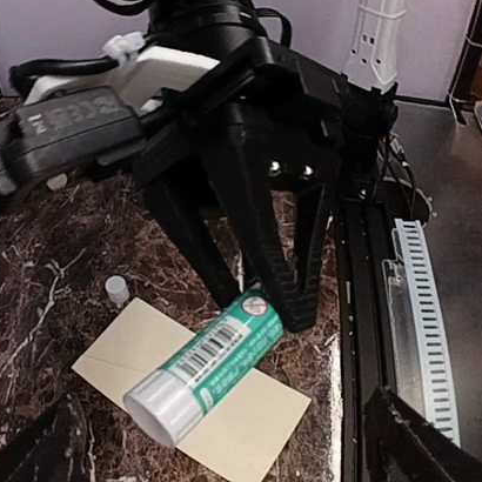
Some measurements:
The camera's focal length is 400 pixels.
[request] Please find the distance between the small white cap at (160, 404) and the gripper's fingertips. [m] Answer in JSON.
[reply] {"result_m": 0.03}
